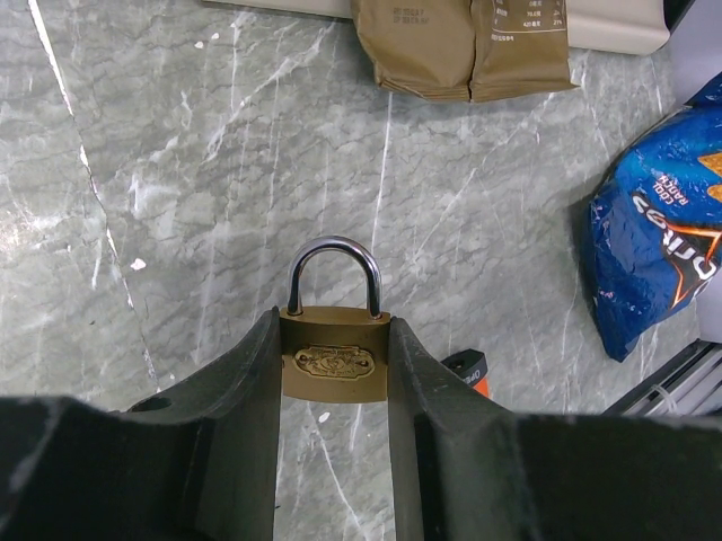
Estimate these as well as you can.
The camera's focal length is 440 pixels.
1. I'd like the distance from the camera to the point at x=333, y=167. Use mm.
It's about 278 mm away.
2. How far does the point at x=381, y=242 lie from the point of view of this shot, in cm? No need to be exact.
Estimated at 30 cm.
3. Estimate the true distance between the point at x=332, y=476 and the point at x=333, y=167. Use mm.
That's roughly 198 mm.
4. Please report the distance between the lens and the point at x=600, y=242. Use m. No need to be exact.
It's about 0.38 m away.
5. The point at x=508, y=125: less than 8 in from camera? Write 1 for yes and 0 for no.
0
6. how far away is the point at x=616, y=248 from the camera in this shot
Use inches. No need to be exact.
I'd say 15 in.
